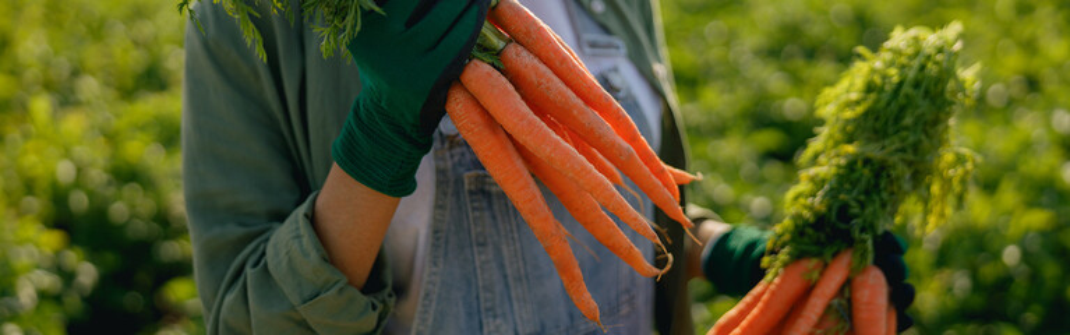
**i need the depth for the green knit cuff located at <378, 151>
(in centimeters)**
83.8cm

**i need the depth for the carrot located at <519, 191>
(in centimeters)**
90.0cm

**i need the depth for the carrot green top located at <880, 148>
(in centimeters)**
100.8cm

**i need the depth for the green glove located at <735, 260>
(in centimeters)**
109.0cm

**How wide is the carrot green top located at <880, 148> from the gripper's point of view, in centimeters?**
14.9cm

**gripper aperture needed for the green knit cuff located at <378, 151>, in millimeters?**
66mm

